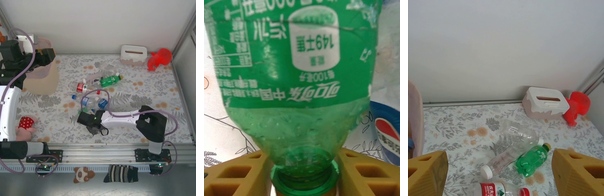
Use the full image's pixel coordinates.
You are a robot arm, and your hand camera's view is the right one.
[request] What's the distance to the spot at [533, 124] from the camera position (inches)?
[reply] about 28.1 inches
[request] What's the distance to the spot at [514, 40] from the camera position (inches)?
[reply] about 22.3 inches
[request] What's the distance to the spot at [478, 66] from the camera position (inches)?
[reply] about 23.5 inches
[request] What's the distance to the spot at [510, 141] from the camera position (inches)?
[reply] about 24.0 inches
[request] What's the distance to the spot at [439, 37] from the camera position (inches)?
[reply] about 18.3 inches
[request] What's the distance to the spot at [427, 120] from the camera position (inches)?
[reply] about 21.3 inches
